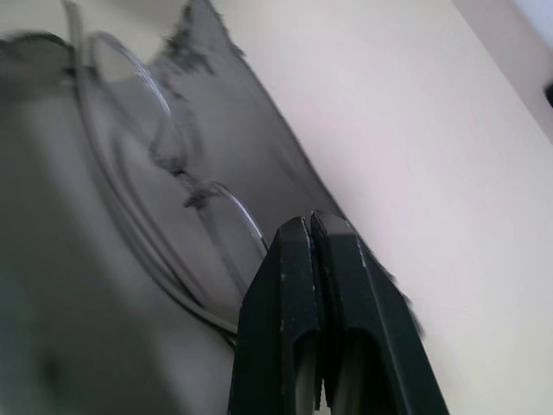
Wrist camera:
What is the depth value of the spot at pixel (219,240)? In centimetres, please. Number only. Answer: 12.0
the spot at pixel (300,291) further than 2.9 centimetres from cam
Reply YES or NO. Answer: YES
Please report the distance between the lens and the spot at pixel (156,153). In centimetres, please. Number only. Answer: 12.8
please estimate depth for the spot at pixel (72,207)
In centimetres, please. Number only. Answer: 11.4
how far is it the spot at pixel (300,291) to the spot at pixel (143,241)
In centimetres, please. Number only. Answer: 7.1
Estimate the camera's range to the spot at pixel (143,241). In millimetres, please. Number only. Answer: 114
